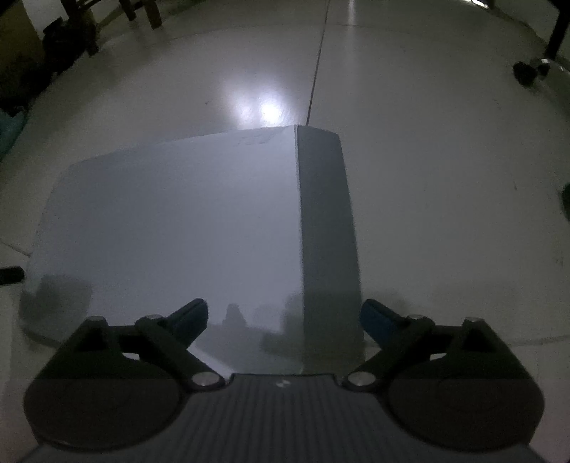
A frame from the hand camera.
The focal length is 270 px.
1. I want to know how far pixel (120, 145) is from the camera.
about 331 millimetres
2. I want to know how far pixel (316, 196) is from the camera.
about 238 millimetres
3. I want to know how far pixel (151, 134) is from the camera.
about 331 millimetres
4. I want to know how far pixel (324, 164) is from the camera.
about 257 millimetres
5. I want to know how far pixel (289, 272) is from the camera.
about 209 millimetres
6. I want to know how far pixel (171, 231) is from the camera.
about 232 millimetres
